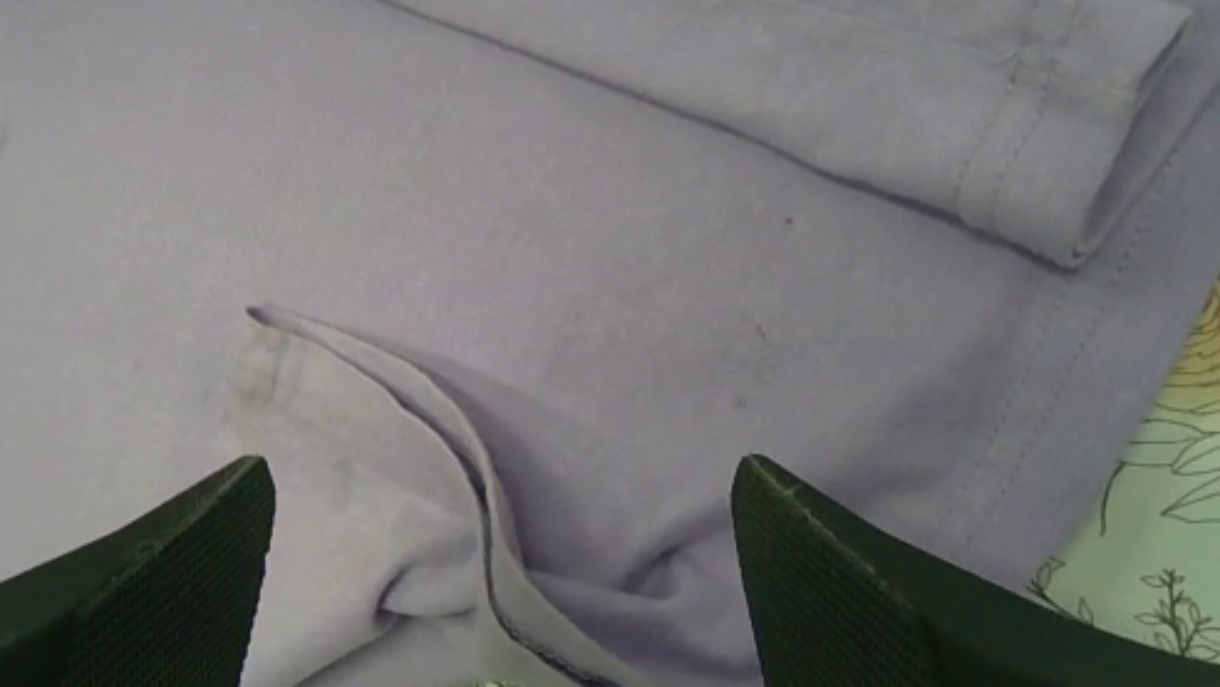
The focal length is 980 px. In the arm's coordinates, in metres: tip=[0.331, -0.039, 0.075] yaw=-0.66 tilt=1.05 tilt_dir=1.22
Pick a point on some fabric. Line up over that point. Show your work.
Fabric: at (8, 229)
Going straight down, the gripper lands at: (644, 471)
Error right in the picture: about -0.215 m
Error up in the picture: about 0.075 m
Picture right, in the arm's axes = (cos(yaw), sin(yaw)) = (cos(-0.66), sin(-0.66)) = (0.790, -0.613)
Picture up, in the arm's axes = (-sin(yaw), cos(yaw)) = (0.613, 0.790)
Move = error right * picture right + error up * picture up = -0.215 * (0.790, -0.613) + 0.075 * (0.613, 0.790) = (-0.124, 0.191) m
New position = tip + move = (0.331, -0.039) + (-0.124, 0.191) = (0.207, 0.152) m
Length of the move = sqrt((-0.124)^2 + 0.191^2) = 0.228 m
Lined up before the move (within 0.02 m)? 0.228 >= 0.02, so no
